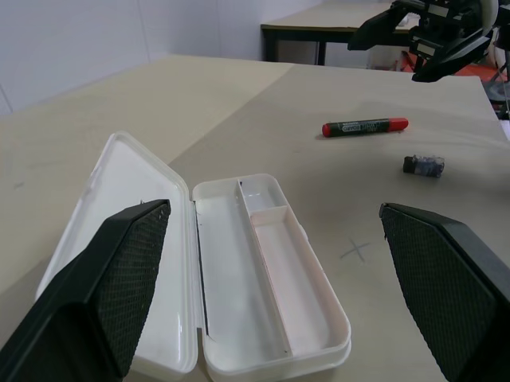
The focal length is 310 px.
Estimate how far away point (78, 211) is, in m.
0.173
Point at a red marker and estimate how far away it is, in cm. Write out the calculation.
Location: (364, 126)
Opposite edges: (322, 130), (407, 124)
Span in the image = √((407 − 322)² + (130 − 124)²) = 85 px
True span ≈ 12.9 cm
Distance = focal length × true span / span in the image = 310 × 12.9 / 85 = 47.0 cm
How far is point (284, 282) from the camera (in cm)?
25.0
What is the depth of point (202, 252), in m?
0.265
